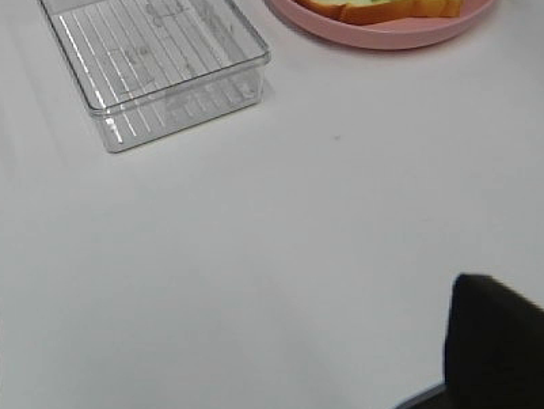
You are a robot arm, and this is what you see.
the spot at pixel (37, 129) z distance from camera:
475 millimetres
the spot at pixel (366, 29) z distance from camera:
511 millimetres
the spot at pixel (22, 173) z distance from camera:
450 millimetres
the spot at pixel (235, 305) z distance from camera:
397 millimetres
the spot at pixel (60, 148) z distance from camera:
464 millimetres
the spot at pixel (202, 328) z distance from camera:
388 millimetres
